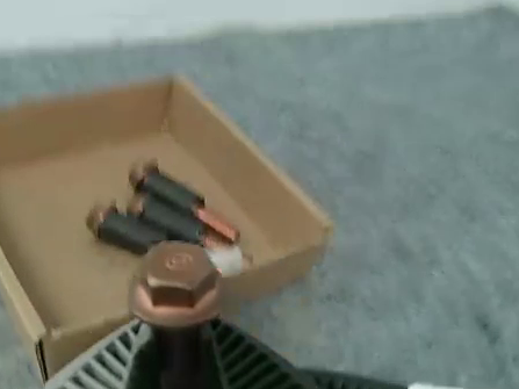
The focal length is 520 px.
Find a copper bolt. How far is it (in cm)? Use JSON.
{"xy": [173, 295], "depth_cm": 11.3}
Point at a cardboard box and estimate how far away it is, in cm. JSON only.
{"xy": [27, 167], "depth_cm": 31.5}
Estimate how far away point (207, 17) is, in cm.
47.3
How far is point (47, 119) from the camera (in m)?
0.307
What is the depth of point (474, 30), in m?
0.531
